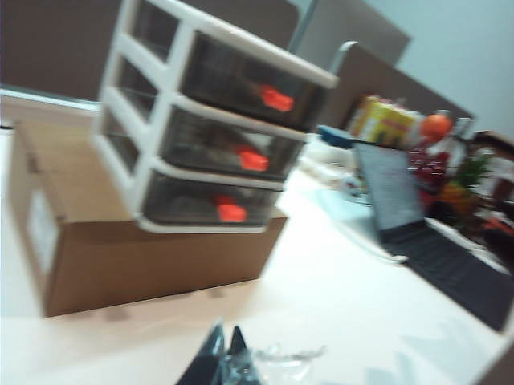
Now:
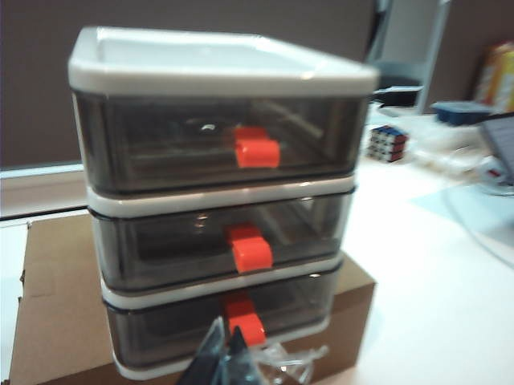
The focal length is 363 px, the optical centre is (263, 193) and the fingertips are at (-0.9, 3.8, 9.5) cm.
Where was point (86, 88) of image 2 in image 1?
[206, 31]
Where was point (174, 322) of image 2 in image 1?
[188, 196]
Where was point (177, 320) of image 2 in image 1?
[190, 196]
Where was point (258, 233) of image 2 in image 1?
[253, 152]
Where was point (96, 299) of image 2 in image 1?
[104, 183]
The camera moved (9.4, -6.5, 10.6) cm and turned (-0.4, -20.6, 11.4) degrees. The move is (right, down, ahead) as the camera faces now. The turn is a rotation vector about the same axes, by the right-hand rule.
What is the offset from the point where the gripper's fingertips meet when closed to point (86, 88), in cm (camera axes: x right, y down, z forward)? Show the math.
Match in image 1: (206, 31)
Lens distortion: small
Corrected for the turn = (206, 31) rotated by (0.4, 20.6, -11.4) degrees = (306, 30)
Disparity in x = 306 - 86 = 220 px
Pixels from centre = 306 - 263 = 43 px
Depth = (focal length · move right - pixels from centre · move ahead) / disparity = (363 · 9.4 - 43 · 10.6) / 220 = (3412.2 - 455.8) / 220 = 2956.4 / 220 = 13.4 cm
Right of the camera = (x - centre x) · depth / focal length = (86 - 263) · 13.4 / 363 = -6.5 cm
Down from the camera = (y - centre y) · depth / focal length = (88 - 193) · 13.4 / 363 = -3.9 cm
Offset = (right, down, depth) - fingertips = (-6.5, -3.9, 13.4) - (-0.9, 3.8, 9.5) = (-5.6, -7.7, 3.9) cm
Between the fingers? no
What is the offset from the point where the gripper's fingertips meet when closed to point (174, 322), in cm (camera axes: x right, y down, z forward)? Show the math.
Match in image 1: (188, 196)
Lens distortion: small
Corrected for the turn = (188, 196) rotated by (0.4, 20.6, -11.4) degrees = (321, 195)
Disparity in x = 321 - 174 = 147 px
Pixels from centre = 321 - 263 = 58 px
Depth = (focal length · move right - pixels from centre · move ahead) / disparity = (363 · 9.4 - 58 · 10.6) / 147 = (3412.2 - 614.8) / 147 = 2797.4 / 147 = 19.0 cm
Right of the camera = (x - centre x) · depth / focal length = (174 - 263) · 19.0 / 363 = -4.7 cm
Down from the camera = (y - centre y) · depth / focal length = (322 - 193) · 19.0 / 363 = 6.8 cm
Offset = (right, down, depth) - fingertips = (-4.7, 6.8, 19.0) - (-0.9, 3.8, 9.5) = (-3.8, 3.0, 9.5) cm
Between the fingers? no
